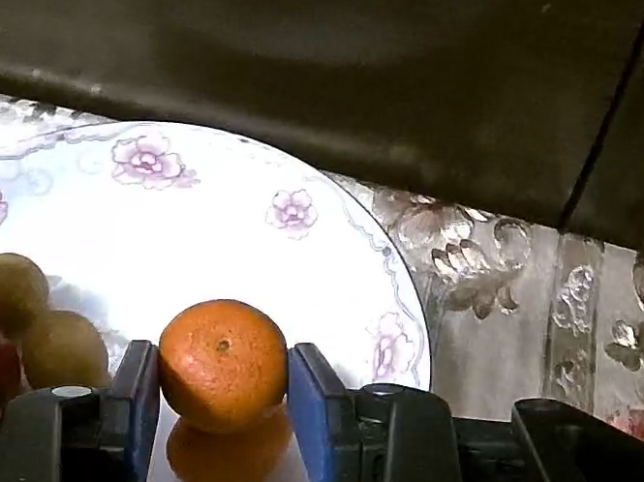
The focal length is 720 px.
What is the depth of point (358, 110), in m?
0.254
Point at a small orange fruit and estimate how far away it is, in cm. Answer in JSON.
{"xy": [219, 352], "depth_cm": 13.2}
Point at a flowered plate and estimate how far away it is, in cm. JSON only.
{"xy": [144, 222], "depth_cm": 25.0}
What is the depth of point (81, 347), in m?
0.197
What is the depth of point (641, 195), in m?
0.229
